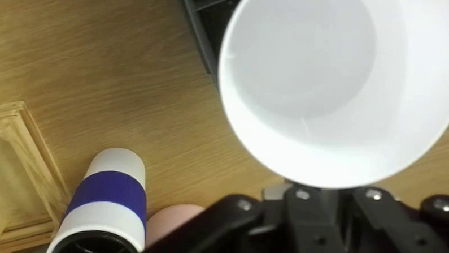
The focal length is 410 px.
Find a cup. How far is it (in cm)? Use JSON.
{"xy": [100, 235], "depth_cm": 37.5}
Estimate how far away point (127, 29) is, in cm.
45.2
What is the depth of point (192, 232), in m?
0.11
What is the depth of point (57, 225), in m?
0.49
